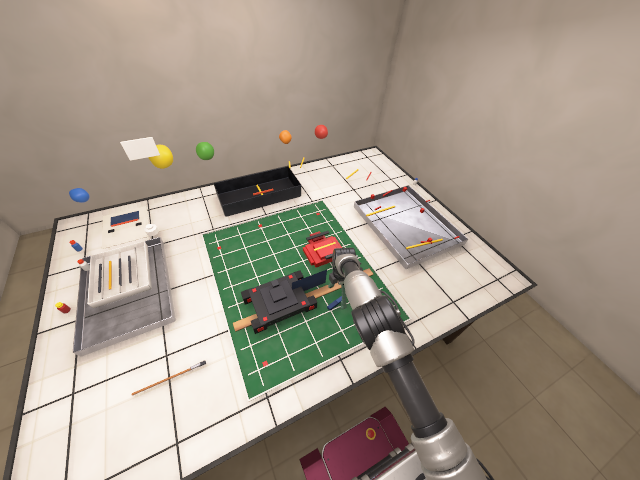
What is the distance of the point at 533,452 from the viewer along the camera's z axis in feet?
5.007

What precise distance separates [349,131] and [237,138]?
1301 millimetres

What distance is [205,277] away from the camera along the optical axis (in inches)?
50.16

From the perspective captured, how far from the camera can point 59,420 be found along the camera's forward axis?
889 mm

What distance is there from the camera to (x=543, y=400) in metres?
1.705

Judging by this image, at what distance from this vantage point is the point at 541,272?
2076 millimetres

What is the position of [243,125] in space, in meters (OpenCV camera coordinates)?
(-0.728, -1.089, 2.569)

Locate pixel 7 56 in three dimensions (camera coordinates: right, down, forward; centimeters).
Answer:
(-190.0, -111.6, 164.3)

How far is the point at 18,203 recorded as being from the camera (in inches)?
86.44

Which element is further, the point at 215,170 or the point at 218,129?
the point at 215,170

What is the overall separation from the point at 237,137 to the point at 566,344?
10.481 feet

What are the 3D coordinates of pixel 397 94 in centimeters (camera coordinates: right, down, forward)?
(81.8, -153.7, 285.3)

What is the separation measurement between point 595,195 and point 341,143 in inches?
91.01

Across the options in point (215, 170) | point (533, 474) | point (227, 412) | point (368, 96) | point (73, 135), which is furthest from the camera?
point (368, 96)

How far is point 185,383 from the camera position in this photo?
979 millimetres

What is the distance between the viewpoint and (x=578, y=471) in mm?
1480

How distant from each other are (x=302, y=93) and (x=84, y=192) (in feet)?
6.488

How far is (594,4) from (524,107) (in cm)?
54.2

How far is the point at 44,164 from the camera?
209.4 cm

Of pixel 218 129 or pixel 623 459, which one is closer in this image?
pixel 623 459

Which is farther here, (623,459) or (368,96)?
(368,96)

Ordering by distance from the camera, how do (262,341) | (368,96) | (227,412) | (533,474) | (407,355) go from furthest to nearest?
(368,96) → (533,474) → (262,341) → (227,412) → (407,355)

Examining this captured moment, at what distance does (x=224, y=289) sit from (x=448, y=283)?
1.071 meters
